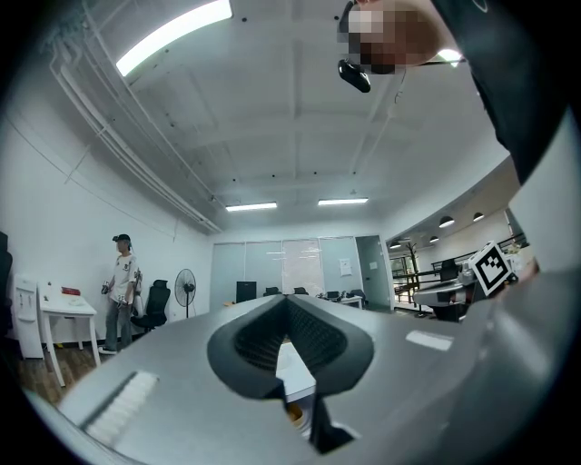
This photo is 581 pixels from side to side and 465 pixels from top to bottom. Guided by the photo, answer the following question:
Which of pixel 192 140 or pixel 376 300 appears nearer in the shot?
pixel 192 140

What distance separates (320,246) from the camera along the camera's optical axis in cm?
405.7

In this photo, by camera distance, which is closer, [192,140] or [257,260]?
[192,140]

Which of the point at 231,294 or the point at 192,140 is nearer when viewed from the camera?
the point at 192,140

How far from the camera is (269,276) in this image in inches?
147.31

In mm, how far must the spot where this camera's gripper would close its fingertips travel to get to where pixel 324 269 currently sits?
3968

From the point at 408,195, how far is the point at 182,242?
20.518 ft

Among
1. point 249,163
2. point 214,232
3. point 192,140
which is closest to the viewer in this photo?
point 192,140

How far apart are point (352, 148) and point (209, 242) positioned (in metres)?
4.909

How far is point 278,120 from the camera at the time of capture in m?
2.154

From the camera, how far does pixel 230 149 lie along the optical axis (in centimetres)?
264.2

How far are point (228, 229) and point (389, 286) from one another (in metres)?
5.488

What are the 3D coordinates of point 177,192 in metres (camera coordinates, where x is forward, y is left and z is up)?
(2.601, 2.599, 0.907)

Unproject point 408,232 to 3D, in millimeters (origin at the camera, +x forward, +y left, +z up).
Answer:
(3355, -3603, -59)

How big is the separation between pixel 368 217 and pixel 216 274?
17.442ft

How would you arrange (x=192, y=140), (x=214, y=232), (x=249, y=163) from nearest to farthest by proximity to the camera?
(x=192, y=140) < (x=249, y=163) < (x=214, y=232)

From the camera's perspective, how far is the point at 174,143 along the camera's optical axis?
7.037 feet

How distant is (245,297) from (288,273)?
142.0 centimetres

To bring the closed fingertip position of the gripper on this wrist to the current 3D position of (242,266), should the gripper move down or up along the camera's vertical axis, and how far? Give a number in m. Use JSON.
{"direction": "down", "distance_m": 0.998}

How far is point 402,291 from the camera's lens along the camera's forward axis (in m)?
3.420

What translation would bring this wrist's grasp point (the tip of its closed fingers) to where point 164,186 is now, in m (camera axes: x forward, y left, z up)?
(1.830, 2.301, 0.872)

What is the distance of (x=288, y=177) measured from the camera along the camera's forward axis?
11.878 ft

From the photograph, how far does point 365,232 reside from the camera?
165.42 inches

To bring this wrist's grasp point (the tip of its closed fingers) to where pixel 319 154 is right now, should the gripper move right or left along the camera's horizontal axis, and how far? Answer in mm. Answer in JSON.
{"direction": "right", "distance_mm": 691}

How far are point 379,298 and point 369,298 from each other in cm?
39.1

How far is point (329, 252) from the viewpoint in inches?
156.75

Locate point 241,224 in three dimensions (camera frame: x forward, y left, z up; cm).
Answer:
(437.4, 159.5, 20.6)
